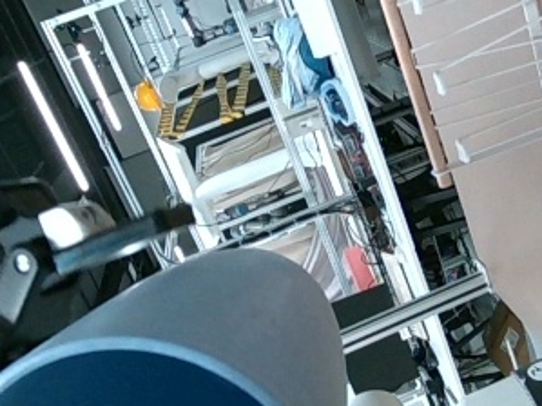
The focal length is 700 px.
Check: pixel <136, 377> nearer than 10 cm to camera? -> no
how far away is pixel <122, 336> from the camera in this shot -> 14 cm
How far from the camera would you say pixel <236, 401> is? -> 22 cm
